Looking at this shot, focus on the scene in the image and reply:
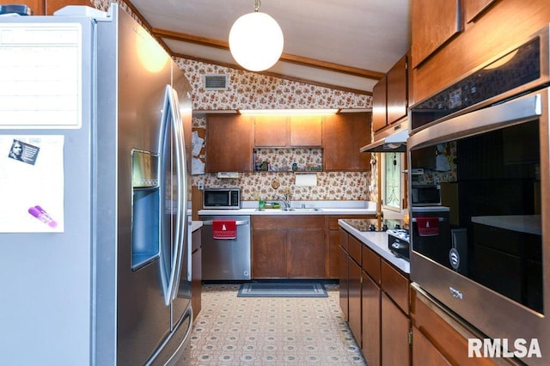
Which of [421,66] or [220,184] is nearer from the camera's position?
[421,66]

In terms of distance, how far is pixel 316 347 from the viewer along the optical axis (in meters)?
2.45

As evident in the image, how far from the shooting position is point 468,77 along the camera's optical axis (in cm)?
85

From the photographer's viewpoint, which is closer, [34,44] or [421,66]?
[34,44]

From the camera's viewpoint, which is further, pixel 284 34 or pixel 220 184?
pixel 220 184

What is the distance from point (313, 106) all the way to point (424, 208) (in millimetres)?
3258

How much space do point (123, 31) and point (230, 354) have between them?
7.44ft

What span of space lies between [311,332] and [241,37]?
7.98 ft

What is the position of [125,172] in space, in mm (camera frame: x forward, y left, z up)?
(927, 446, 32)

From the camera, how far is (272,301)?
3.45 meters

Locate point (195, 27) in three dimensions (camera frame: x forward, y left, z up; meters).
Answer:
(3.25, 0.83, 1.64)

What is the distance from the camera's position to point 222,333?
269cm

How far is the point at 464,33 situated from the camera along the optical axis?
0.91 m

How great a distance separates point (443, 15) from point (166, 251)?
128 centimetres

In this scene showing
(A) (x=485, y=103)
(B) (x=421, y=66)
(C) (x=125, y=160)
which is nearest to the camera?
(A) (x=485, y=103)

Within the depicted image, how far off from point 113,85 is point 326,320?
2.77m

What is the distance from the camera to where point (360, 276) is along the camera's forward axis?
221cm

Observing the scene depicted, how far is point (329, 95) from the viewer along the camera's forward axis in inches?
165

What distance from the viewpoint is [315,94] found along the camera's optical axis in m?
4.21

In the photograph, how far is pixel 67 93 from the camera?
0.88 m

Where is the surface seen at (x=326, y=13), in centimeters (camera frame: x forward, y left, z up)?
(240, -40, 131)

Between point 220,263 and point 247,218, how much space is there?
0.66 meters

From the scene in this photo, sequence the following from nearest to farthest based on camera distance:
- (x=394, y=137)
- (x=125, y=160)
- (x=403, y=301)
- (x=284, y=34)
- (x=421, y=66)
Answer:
(x=125, y=160), (x=421, y=66), (x=403, y=301), (x=394, y=137), (x=284, y=34)
